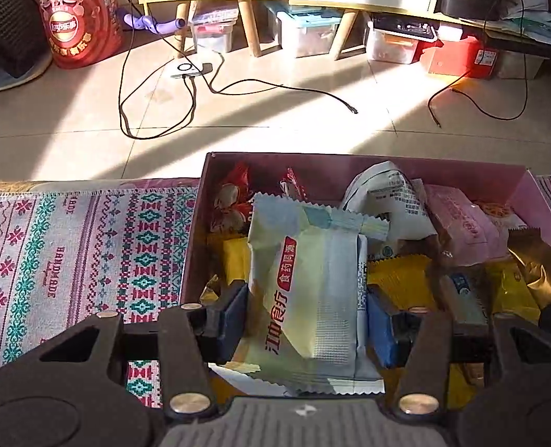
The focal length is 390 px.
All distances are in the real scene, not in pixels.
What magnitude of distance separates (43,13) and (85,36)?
0.160m

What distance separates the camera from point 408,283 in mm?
193

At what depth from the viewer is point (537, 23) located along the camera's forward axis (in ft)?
2.695

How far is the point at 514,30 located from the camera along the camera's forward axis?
83.2 centimetres

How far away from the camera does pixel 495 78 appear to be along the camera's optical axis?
3.345ft

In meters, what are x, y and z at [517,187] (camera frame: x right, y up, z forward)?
(0.193, 0.026, 0.265)

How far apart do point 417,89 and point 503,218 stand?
81.4cm

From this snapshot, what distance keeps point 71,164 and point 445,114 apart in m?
0.896

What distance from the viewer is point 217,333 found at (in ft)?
0.343

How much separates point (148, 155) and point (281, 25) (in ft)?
1.762

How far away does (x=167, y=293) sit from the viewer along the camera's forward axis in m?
0.235

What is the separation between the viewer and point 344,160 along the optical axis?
0.834 feet

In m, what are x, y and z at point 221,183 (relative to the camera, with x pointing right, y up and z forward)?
(-0.035, 0.026, 0.251)

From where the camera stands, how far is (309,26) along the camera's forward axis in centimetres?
93.9

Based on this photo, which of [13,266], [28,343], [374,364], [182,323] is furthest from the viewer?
[13,266]

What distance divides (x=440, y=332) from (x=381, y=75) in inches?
40.20

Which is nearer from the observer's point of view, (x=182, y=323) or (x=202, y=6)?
(x=182, y=323)

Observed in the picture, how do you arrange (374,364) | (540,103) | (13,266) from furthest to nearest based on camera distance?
(540,103)
(13,266)
(374,364)

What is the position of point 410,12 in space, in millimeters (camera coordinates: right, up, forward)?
(347, 553, 863)

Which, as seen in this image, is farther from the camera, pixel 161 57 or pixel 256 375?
pixel 161 57

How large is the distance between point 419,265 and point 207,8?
95.7 cm

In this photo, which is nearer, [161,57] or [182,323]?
[182,323]

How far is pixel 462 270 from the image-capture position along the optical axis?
0.215 metres
